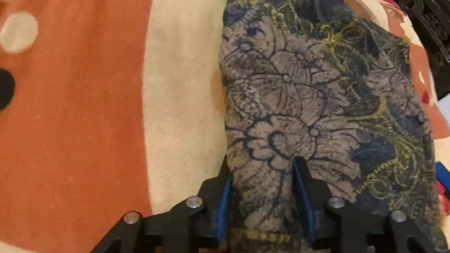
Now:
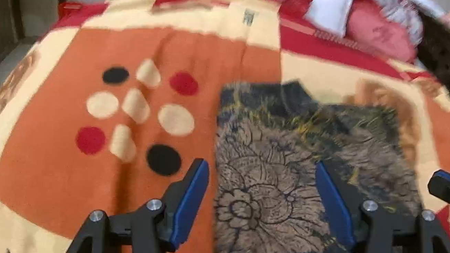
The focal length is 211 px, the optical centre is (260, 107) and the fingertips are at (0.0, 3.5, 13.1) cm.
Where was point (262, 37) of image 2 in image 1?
out of view
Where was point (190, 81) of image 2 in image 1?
out of view
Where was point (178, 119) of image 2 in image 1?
[19, 31]
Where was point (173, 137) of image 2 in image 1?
[9, 55]
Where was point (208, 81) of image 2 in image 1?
out of view
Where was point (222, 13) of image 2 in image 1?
out of view
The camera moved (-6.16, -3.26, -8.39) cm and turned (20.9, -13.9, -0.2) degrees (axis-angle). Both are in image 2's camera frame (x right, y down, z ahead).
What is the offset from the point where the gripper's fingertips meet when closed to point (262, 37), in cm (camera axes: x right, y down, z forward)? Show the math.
Match in image 1: out of view, so can't triangulate
Depth by eye ≈ 30.0 cm
Right of the camera ≈ 0.3 cm
Down from the camera ≈ -10.3 cm
From the fingertips = (right, down, depth) - fingertips = (0.3, -10.3, 30.0) - (0.0, 3.5, 13.1) = (0.3, -13.8, 16.9) cm
Is that point where the fingertips would close? no
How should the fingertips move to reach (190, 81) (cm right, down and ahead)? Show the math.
Match in image 1: out of view, so can't triangulate
Depth by eye ≈ 22.0 cm
Right of the camera ≈ -7.7 cm
Down from the camera ≈ -2.8 cm
From the fingertips = (right, down, depth) - fingertips = (-7.7, -2.8, 22.0) - (0.0, 3.5, 13.1) = (-7.7, -6.3, 8.9) cm
Is that point where the fingertips would close? no
